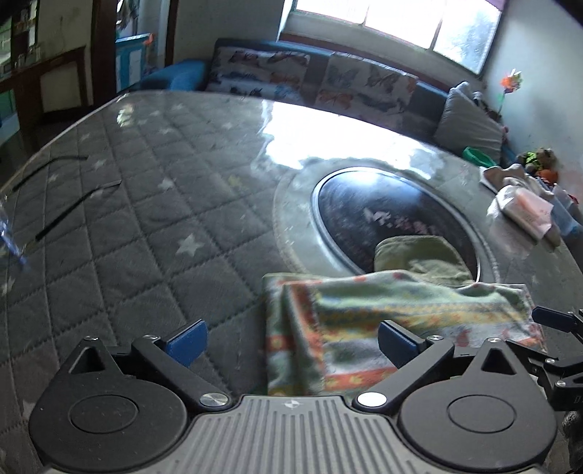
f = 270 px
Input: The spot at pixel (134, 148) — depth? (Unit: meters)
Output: about 0.316 m
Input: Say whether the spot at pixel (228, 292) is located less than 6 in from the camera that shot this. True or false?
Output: false
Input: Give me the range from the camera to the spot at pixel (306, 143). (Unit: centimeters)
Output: about 40.2 cm
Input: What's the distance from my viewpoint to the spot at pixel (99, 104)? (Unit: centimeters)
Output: about 172.3 cm
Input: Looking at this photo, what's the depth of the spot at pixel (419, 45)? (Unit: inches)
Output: about 72.9 in
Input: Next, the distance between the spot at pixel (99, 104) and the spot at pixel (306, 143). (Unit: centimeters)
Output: about 255.3 cm
